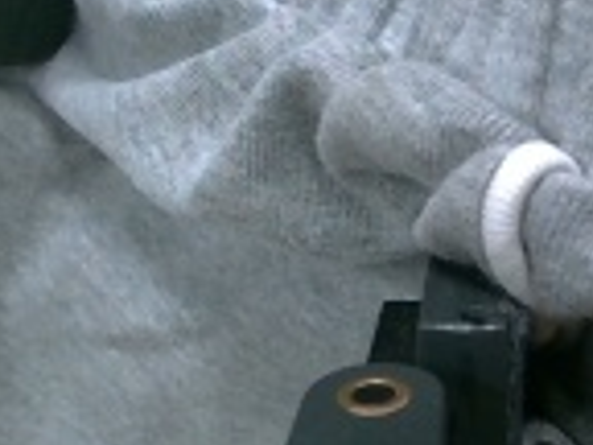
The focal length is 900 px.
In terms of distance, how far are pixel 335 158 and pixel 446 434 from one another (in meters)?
0.04

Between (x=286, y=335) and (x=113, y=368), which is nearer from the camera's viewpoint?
(x=286, y=335)

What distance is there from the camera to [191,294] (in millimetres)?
135

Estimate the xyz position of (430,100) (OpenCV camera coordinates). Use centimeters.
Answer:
(1.3, -1.2, 8.8)

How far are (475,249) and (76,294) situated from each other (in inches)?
3.38

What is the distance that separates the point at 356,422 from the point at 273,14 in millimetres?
65

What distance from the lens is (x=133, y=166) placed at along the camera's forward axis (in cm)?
12.3

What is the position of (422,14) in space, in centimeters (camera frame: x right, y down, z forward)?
(1.4, -2.3, 9.6)

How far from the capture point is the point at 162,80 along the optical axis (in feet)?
0.41

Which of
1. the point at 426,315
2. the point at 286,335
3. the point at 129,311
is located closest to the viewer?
the point at 426,315

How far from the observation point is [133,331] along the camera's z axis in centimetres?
14.4

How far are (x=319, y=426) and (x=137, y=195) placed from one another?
0.09 m

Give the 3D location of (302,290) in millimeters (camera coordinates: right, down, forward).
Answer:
(1, 9, 119)

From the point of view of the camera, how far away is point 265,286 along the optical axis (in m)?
0.12

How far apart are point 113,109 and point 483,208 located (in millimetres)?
64

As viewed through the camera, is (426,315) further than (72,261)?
No

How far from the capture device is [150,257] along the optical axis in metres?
0.14

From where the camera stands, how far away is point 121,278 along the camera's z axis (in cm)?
14.6

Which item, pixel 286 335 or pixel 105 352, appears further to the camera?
pixel 105 352

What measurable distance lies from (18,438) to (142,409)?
3.4 cm

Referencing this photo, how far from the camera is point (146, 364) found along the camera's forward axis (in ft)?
0.47

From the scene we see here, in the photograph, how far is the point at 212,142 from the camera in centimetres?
11.5

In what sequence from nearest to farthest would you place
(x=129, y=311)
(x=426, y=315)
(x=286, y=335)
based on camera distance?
(x=426, y=315)
(x=286, y=335)
(x=129, y=311)
